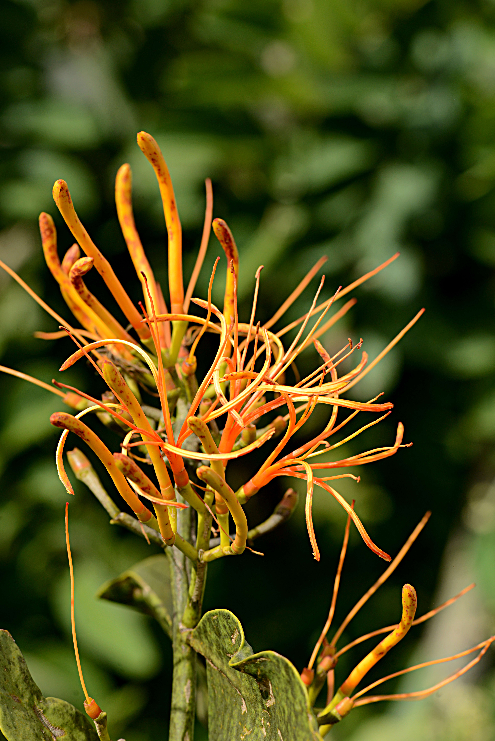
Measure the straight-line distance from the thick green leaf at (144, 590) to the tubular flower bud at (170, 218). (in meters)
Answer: 0.086 meters
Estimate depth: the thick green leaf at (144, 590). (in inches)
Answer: 9.1 inches
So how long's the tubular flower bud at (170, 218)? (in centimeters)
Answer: 3.8 centimeters
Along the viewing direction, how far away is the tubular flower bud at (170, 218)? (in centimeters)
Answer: 21.0 centimeters
